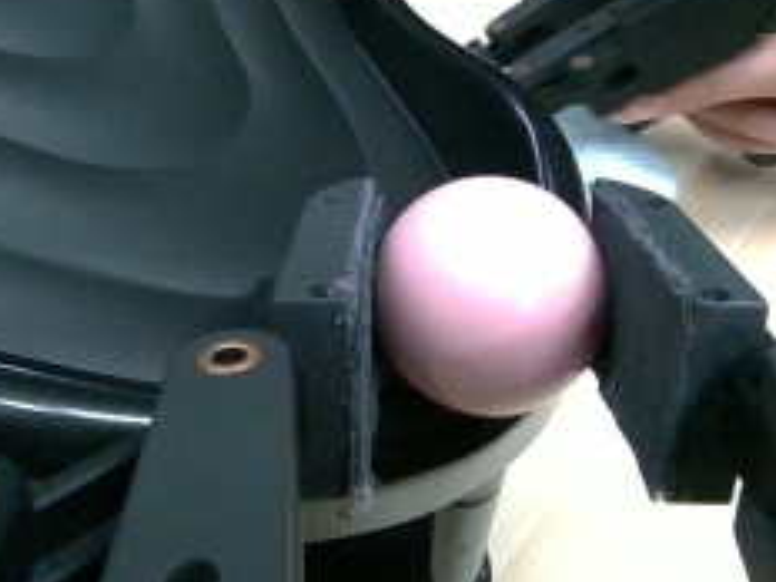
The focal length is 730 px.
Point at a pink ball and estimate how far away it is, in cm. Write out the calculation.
Pixel: (490, 292)
Edge pixels: (490, 178), (490, 416)
Span in the image = 416 - 178 = 238 px
True span ≈ 3.0 cm
Depth = focal length * true span / span in the image = 730 * 3.0 / 238 = 9.2 cm
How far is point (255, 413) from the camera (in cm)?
6.2
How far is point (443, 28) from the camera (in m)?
0.377
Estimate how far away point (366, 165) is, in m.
0.162
